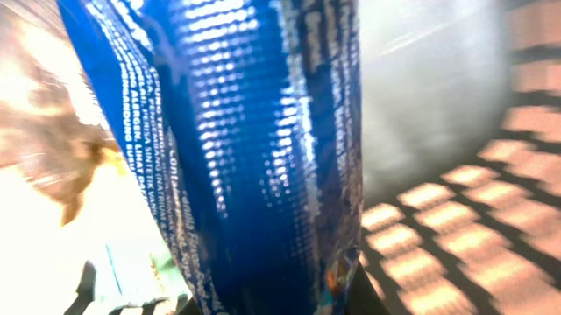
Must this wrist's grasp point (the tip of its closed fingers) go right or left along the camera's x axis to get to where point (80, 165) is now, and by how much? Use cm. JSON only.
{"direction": "left", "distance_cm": 10.8}

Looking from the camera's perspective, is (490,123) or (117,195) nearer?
(117,195)

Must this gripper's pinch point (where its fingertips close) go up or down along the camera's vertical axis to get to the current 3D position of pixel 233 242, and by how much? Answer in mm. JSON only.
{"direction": "up", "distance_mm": 17}

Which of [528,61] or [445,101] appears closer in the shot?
[528,61]

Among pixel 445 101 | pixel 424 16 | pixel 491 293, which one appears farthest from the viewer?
pixel 445 101

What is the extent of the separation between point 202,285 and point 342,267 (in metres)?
0.03

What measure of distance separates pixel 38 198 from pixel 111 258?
75 mm

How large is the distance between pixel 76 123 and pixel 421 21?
0.22 meters

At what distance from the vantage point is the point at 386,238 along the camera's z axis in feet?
0.62

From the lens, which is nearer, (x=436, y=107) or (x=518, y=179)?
(x=518, y=179)

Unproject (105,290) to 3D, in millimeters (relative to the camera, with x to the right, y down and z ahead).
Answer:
(-131, 98, 209)

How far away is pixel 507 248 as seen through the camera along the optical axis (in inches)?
5.93

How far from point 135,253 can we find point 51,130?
96mm

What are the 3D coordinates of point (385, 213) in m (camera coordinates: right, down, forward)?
(0.076, 0.040, 0.209)

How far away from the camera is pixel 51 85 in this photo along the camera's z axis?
0.485 ft

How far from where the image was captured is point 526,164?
7.01 inches

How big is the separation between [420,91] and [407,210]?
88 millimetres

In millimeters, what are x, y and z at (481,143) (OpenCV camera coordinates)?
(148, -11, 209)

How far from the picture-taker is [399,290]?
6.22 inches

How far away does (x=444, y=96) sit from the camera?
21.2cm

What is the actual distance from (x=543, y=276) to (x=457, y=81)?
135mm

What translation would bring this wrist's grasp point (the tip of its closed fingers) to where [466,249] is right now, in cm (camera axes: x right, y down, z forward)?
(10.6, 1.8, 6.5)

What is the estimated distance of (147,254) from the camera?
0.20 metres

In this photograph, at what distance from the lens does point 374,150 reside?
0.22 meters

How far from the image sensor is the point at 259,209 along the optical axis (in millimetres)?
54

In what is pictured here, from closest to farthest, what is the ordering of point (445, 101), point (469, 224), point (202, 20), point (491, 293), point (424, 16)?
point (202, 20) → point (491, 293) → point (469, 224) → point (424, 16) → point (445, 101)

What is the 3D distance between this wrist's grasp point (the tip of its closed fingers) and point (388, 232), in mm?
124
